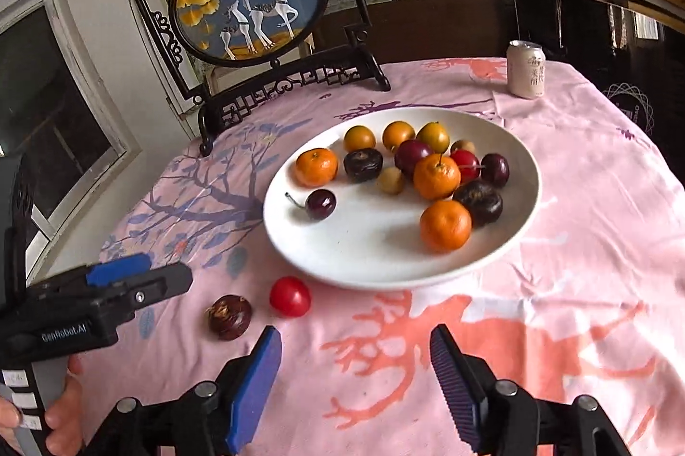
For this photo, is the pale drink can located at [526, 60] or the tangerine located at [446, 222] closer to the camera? the tangerine
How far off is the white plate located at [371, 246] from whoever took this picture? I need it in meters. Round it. 0.24 meters
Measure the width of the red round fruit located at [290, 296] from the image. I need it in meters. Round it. 0.03 meters
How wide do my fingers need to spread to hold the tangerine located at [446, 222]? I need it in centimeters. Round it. 4 centimeters
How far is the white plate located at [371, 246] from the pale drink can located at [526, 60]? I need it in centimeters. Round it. 38 centimeters
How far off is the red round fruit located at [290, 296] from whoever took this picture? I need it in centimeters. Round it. 21 centimeters
